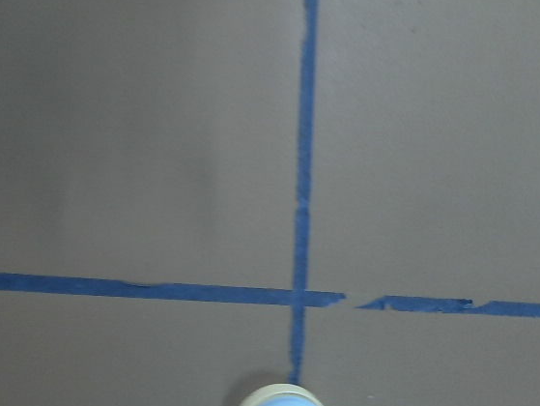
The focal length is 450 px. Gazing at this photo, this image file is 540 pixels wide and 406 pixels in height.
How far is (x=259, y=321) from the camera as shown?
286 millimetres

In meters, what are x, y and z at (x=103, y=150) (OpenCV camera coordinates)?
(-0.102, -0.032, 0.273)

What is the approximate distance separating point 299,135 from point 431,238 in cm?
11.5

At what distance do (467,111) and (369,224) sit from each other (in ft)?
0.357

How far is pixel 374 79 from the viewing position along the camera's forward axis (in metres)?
0.310

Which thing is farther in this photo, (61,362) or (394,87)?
(394,87)

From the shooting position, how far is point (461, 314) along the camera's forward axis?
0.314 meters

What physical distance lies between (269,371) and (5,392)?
157 millimetres

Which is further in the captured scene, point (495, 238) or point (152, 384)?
point (495, 238)

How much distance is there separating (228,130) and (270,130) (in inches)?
1.07

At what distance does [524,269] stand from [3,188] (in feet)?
1.149

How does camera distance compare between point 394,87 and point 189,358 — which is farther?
point 394,87

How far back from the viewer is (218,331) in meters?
0.281

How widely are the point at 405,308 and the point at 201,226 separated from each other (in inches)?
5.85

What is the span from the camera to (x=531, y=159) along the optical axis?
331mm

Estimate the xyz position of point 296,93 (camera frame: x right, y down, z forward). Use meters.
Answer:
(0.017, -0.072, 0.299)

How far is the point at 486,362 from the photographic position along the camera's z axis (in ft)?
1.037

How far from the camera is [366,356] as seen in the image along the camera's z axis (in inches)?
11.78

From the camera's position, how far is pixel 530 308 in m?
0.325

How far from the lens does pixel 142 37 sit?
0.281 meters

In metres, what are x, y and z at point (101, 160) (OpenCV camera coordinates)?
(-0.103, -0.026, 0.273)
